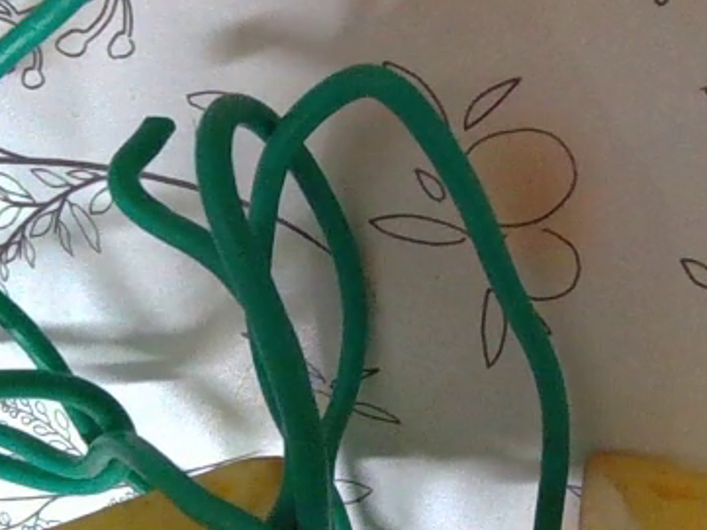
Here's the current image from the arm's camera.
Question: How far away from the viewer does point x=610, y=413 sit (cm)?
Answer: Approx. 8.7 cm.

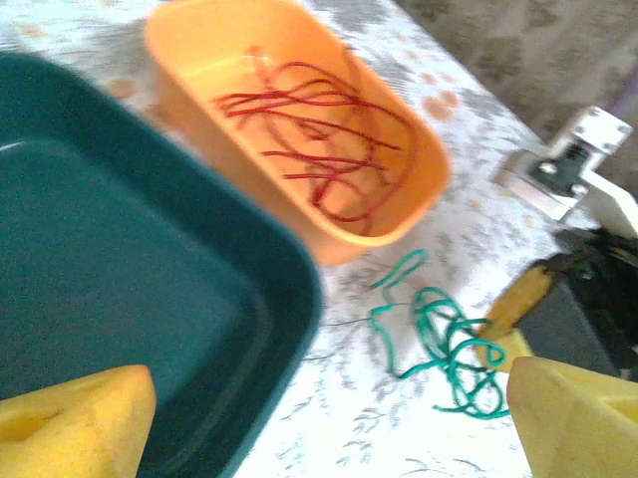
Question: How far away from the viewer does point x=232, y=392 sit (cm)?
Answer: Approx. 23.6 cm.

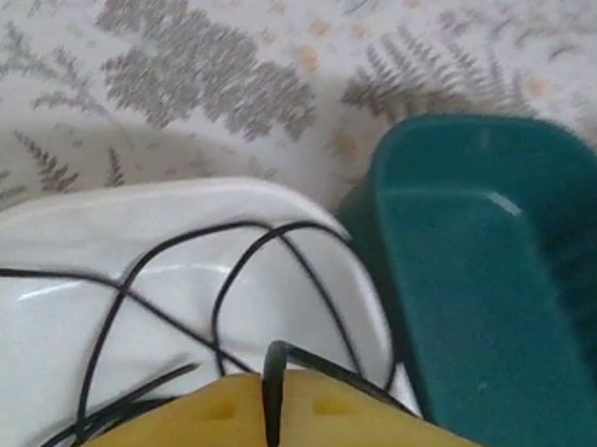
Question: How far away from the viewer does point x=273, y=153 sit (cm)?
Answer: Approx. 36.0 cm.

